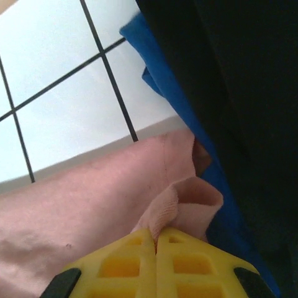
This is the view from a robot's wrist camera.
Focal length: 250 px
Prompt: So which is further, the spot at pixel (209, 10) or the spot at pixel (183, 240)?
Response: The spot at pixel (209, 10), it's more distant.

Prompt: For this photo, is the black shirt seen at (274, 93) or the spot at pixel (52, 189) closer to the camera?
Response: the black shirt seen at (274, 93)

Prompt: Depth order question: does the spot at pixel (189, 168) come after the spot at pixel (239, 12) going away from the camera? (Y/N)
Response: Y

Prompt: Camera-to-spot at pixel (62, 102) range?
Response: Depth: 7.9 inches.

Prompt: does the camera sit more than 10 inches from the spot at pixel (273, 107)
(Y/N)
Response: N

